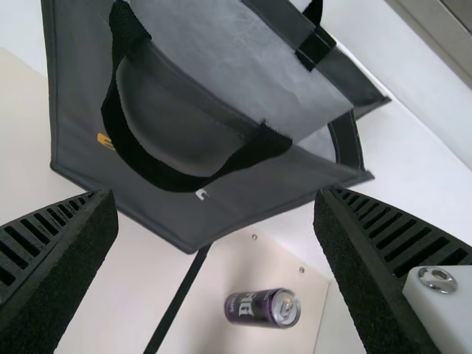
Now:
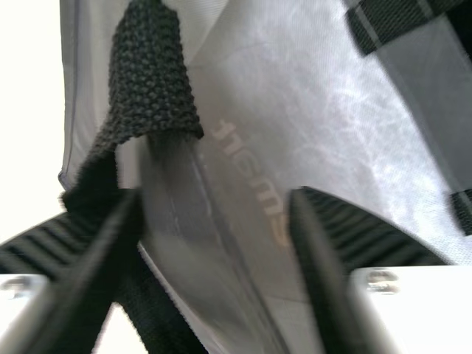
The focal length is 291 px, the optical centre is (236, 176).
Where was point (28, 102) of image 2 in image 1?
out of view
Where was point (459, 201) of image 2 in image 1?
[304, 58]
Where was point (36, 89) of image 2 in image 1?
out of view
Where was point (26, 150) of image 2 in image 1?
[14, 156]
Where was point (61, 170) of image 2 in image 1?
[49, 161]
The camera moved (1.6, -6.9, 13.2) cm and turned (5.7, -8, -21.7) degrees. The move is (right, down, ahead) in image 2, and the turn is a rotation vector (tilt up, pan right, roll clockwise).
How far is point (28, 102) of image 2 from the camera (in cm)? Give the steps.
In image 1: out of view, so can't triangulate
Depth: about 40.1 cm
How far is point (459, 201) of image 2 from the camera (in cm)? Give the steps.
In image 1: (304, 58)
Lens distortion: small
With the camera's turn undone = (304, 58) rotated by (-5.7, 8, 21.7) degrees = (380, 126)
Disparity in x = 380 - 459 = -79 px
Pixels from centre = 380 - 236 = 144 px
Depth = (focal length * move right - pixels from centre * move ahead) / disparity = (291 * 1.6 - 144 * 13.2) / (-79) = (465.6 - 1900.8) / (-79) = -1435.2 / (-79) = 18.2 cm
